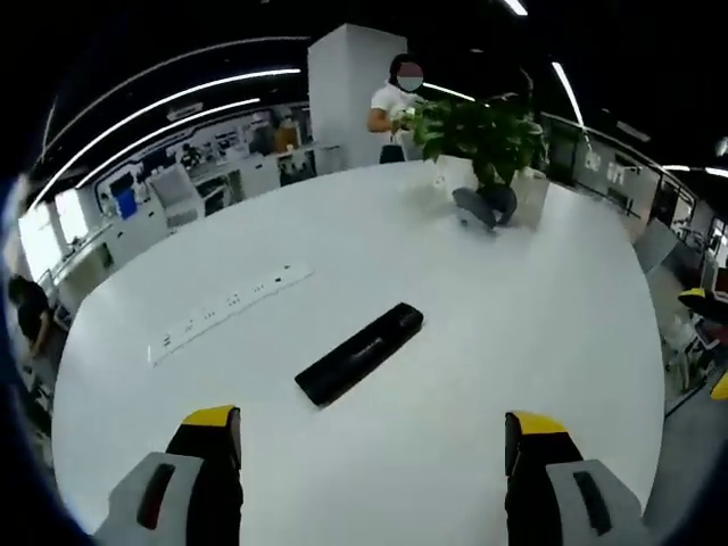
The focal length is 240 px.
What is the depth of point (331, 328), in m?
0.27
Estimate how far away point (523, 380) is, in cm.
20.4
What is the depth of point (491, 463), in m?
0.15
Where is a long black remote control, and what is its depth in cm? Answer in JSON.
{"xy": [349, 363], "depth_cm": 22.2}
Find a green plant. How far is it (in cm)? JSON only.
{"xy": [498, 135], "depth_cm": 38.4}
